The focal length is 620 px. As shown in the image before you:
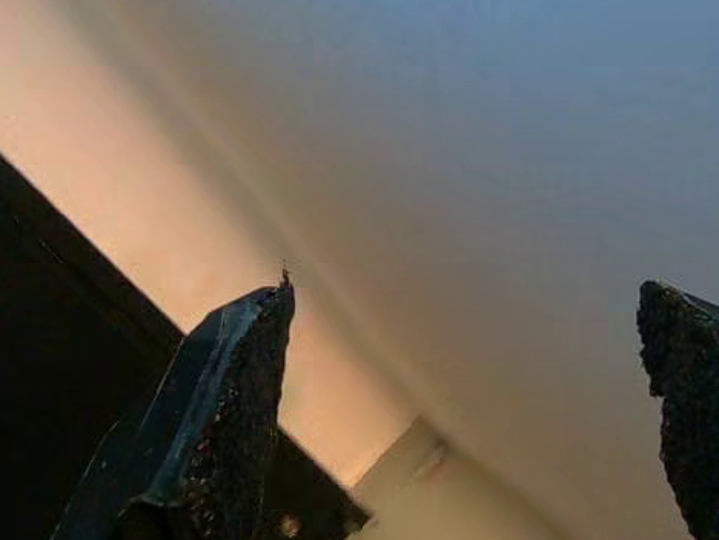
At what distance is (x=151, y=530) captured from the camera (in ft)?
0.229

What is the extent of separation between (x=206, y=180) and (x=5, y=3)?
33.0 cm

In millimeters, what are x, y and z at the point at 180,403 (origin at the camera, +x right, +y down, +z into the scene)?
(-22, 17, 81)

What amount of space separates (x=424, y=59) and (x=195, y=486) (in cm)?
25.9

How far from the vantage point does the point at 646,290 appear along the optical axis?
109 millimetres

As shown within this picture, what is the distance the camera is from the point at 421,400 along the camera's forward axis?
83.8 centimetres

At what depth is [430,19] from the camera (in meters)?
0.269

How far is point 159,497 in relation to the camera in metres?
0.069

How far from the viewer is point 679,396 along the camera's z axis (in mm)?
93

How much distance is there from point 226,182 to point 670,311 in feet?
2.466

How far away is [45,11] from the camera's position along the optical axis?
802mm

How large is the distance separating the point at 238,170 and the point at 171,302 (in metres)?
0.253

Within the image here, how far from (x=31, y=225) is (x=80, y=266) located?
78 millimetres

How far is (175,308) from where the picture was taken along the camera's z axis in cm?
90.7

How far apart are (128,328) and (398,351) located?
1.258 feet

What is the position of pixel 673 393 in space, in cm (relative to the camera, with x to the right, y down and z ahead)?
(5.0, 2.0, 9.6)

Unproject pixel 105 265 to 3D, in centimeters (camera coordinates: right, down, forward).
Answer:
(-33.8, -0.8, 86.3)

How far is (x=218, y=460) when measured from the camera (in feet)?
0.257
